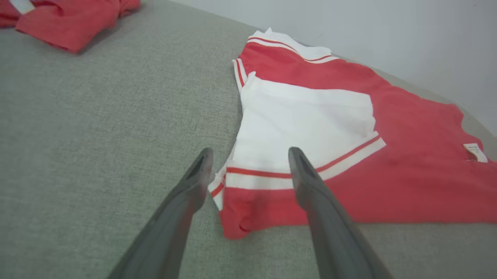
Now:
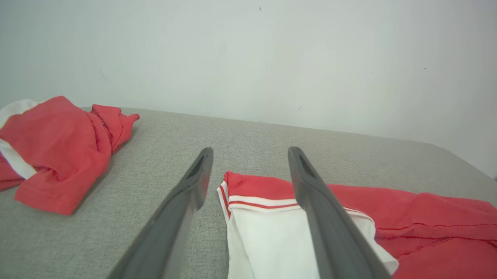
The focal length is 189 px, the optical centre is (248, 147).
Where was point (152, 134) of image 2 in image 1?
[162, 12]
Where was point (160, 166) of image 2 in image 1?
[172, 36]
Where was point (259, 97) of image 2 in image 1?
[281, 11]
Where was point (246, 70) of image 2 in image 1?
out of view
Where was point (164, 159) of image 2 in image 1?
[176, 32]
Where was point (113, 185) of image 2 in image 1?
[122, 40]
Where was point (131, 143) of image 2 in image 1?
[139, 13]
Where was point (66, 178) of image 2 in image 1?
[72, 17]
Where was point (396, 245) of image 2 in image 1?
[402, 144]
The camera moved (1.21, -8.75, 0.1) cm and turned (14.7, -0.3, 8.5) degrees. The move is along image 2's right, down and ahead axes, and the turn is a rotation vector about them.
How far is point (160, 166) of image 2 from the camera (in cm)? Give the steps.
Match in image 1: (172, 36)
Lens distortion: small
With the camera's turn undone = (172, 36) rotated by (-14.7, 0.3, -8.5) degrees = (170, 104)
Parallax in y = 104 − 166 = -62 px
Pixels from centre = 104 − 147 = -43 px
Depth = (focal length × move down − pixels from centre × move ahead) / parallax = (189 × (-8.75) − (-43) × 0.1) / (-62) = (-1653.75 − (-4.3)) / (-62) = -1649.45 / (-62) = 26.6 cm
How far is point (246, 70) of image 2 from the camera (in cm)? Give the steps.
Match in image 1: out of view, so can't triangulate
Depth ≈ 54.4 cm
